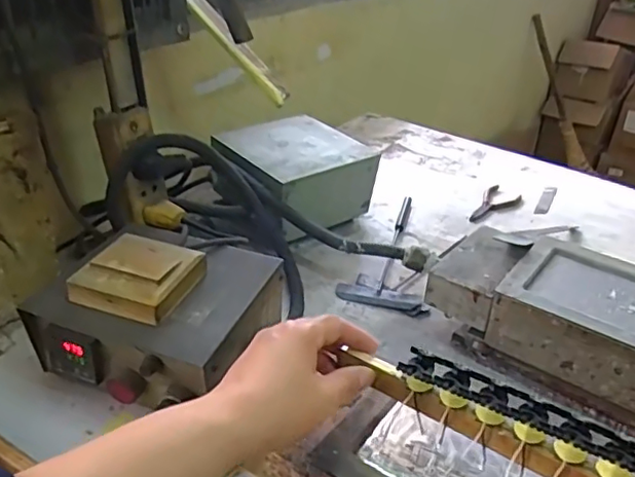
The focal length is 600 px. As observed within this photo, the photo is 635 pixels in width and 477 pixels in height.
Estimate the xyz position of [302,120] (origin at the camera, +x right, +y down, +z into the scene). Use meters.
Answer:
(-0.022, -0.173, 0.882)

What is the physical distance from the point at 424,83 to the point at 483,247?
104.9 cm

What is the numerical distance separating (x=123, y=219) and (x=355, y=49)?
830mm

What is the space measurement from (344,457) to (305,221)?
0.358 meters

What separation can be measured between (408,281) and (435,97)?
1.073m

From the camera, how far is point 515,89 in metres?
2.040

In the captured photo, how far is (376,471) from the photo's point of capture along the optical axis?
0.383 m

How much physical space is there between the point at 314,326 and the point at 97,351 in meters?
0.236

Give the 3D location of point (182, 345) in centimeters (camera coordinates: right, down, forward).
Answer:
(-10.8, 8.6, 48.0)

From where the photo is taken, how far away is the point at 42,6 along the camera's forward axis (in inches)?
24.35

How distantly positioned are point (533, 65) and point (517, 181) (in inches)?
51.03

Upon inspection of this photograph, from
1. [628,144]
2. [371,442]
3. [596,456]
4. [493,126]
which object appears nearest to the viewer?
[596,456]

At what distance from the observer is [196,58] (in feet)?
3.057

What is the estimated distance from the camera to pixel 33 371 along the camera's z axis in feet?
1.876

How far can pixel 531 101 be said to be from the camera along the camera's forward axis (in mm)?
2186

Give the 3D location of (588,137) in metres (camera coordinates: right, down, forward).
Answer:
(1.054, -0.394, 2.332)

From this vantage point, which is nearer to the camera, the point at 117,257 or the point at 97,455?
the point at 97,455

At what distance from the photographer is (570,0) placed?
248.8 centimetres

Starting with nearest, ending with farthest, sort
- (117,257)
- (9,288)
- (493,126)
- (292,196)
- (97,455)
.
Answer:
(97,455), (117,257), (9,288), (292,196), (493,126)

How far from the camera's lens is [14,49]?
0.579 meters

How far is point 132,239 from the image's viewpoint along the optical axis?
54.0 cm

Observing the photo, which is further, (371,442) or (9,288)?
(9,288)

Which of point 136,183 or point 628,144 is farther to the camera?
point 628,144
